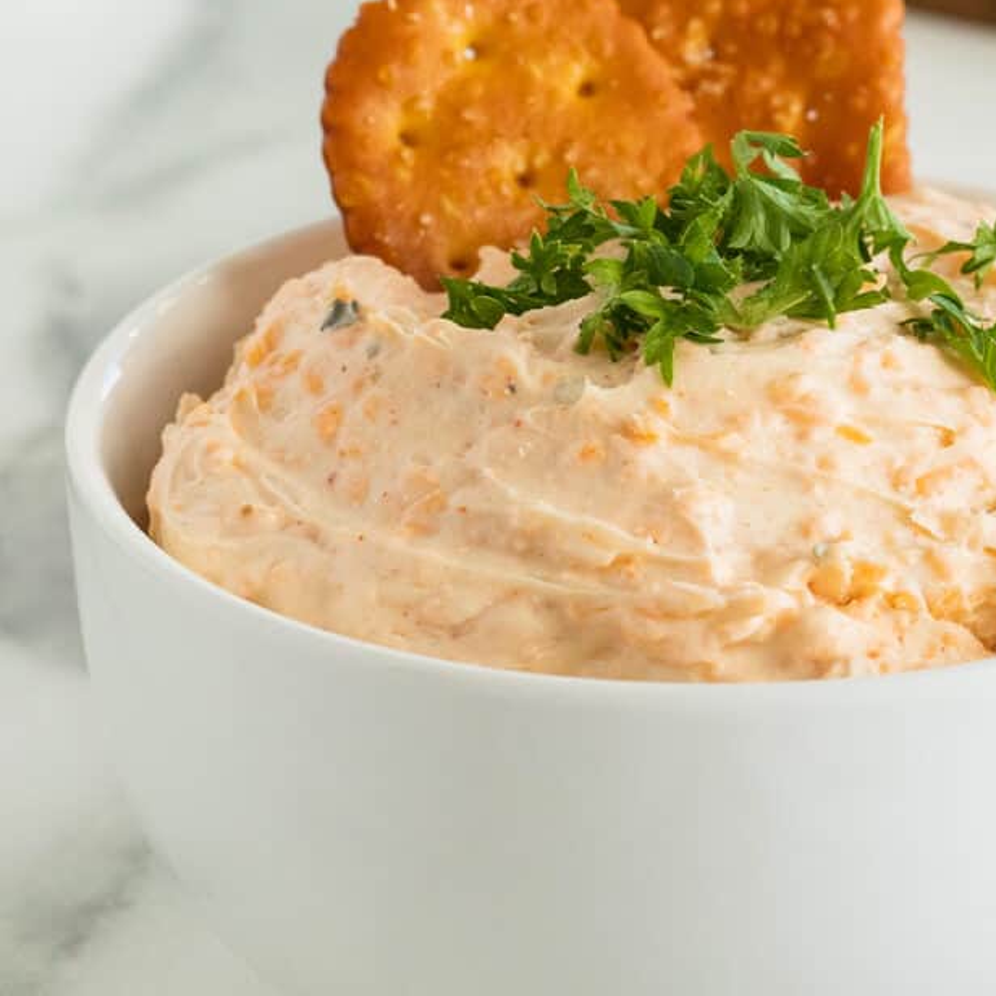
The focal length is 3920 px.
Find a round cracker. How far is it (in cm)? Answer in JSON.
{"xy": [489, 109], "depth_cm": 39.3}
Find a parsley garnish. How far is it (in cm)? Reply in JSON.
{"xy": [736, 262], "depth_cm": 36.3}
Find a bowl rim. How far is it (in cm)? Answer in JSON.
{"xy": [721, 694], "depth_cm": 31.9}
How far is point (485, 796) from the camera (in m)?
0.323
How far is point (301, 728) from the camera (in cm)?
32.7
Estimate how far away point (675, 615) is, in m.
0.332
